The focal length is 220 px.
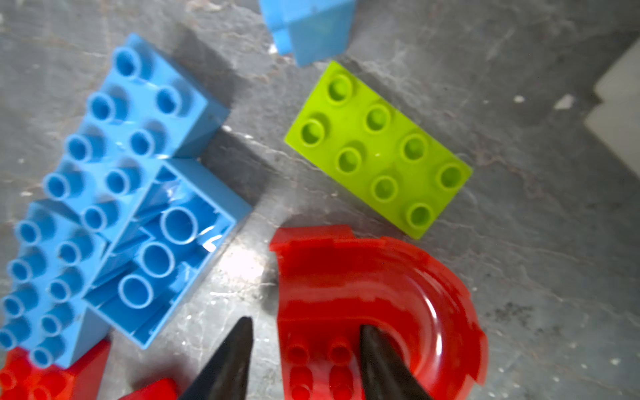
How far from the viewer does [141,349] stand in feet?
0.383

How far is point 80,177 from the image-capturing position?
0.082 m

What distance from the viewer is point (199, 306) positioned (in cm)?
11.0

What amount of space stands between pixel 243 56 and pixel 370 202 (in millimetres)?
73

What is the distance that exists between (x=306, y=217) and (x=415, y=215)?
0.044 metres

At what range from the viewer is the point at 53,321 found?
0.094m

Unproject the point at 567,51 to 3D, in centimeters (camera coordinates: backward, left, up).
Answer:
(-8.1, -9.4, 5.0)

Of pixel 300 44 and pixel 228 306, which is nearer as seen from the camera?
pixel 300 44

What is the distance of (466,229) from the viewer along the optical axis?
94 mm

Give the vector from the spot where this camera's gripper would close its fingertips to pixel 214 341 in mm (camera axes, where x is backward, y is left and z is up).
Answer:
(-18, 45, -16)

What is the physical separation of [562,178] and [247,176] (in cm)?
12.7

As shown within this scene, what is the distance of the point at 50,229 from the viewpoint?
0.281ft

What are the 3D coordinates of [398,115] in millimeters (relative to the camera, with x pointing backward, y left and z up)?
(-79, -32, 28)

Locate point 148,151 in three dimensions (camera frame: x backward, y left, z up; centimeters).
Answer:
(-7.5, 5.3, 1.5)

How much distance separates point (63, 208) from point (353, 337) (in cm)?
12.2

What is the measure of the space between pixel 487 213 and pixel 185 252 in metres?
0.123

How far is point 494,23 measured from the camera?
81 mm

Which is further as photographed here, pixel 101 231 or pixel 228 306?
pixel 228 306

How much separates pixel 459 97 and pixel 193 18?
0.352 feet

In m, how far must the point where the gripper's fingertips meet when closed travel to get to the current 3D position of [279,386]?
0.046

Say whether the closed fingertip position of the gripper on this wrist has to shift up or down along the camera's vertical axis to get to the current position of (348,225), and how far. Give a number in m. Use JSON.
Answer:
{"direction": "up", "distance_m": 0.040}

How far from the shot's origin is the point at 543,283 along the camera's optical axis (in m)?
0.096

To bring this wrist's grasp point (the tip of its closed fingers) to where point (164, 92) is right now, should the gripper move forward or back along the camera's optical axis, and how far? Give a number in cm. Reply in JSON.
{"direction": "back", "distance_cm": 2.2}

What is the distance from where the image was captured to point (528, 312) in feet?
0.324
